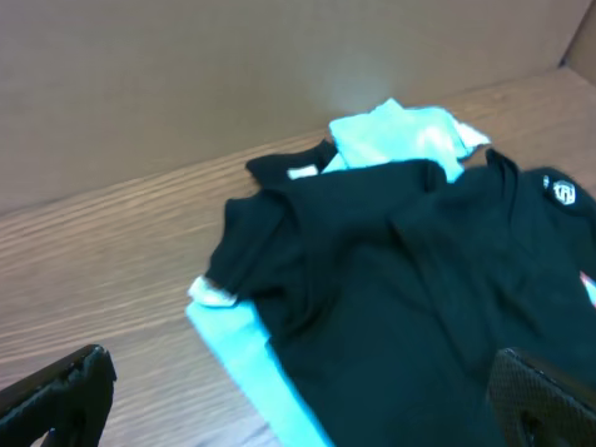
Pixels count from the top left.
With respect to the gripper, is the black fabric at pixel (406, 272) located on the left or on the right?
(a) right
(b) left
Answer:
a
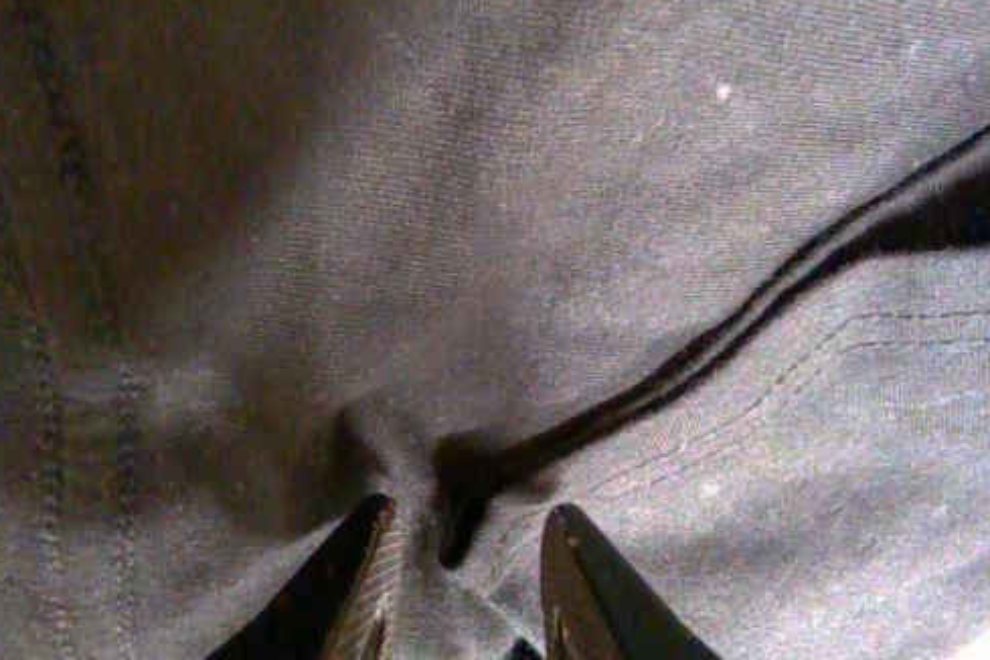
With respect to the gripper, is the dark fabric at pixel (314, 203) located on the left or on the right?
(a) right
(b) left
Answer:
b
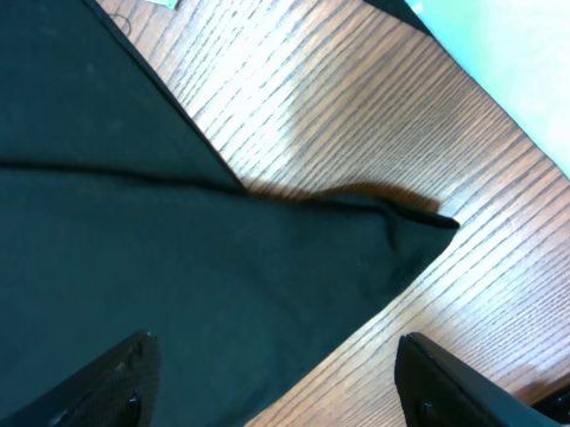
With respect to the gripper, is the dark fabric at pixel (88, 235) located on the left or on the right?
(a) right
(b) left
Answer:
b
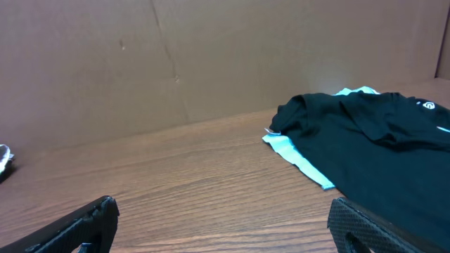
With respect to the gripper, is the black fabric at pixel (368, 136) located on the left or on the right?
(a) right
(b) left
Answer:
a
